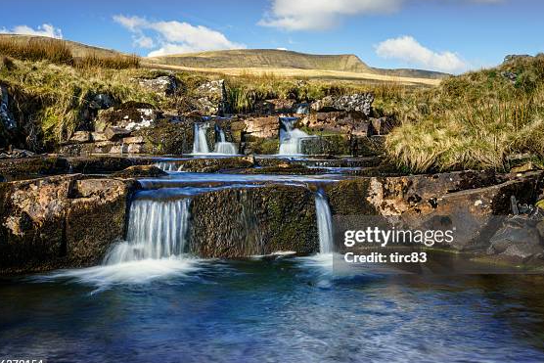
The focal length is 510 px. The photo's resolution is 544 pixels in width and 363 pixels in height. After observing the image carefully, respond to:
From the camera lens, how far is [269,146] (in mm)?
15207

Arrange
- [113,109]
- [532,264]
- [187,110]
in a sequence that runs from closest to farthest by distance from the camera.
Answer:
[532,264] → [113,109] → [187,110]

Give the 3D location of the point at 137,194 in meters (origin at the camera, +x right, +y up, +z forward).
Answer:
(-1.96, -0.18, 7.46)

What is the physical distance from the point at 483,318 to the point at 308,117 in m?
12.2

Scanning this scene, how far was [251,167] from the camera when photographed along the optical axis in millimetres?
11068

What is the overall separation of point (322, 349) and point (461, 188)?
5.06 m

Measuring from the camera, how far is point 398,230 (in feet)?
27.2

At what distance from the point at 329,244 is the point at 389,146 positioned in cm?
446

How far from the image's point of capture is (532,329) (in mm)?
4638

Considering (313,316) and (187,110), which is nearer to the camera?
(313,316)

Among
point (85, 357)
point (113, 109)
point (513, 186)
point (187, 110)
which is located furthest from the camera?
point (187, 110)

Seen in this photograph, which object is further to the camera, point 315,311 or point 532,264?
point 532,264

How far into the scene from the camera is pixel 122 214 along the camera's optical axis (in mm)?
7173

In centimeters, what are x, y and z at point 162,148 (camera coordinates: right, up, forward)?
(-319, 97, 1498)

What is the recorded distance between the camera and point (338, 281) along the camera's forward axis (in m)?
6.34

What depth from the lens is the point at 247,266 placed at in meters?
6.89

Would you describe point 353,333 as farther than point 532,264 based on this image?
No

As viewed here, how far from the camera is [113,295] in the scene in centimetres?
572

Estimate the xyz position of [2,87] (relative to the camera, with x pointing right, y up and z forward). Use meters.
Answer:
(-7.91, 2.76, 15.07)

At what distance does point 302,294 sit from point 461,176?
13.3 feet

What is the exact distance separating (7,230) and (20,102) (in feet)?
34.0

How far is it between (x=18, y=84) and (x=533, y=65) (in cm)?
1622

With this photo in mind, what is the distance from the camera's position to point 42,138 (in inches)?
607
